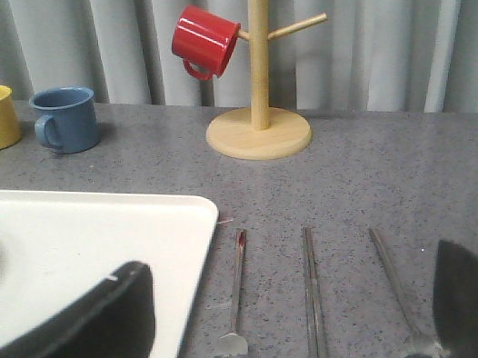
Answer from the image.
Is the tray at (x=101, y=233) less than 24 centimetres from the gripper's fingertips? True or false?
false
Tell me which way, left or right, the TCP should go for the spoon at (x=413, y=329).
right
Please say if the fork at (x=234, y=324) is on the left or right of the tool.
left
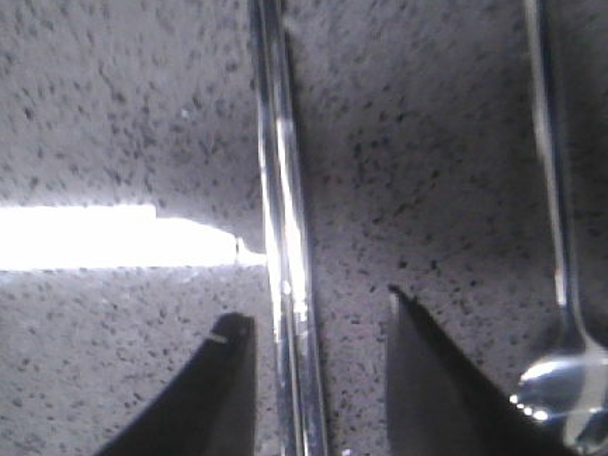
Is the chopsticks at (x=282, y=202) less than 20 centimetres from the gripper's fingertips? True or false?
true
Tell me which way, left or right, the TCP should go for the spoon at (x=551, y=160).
right
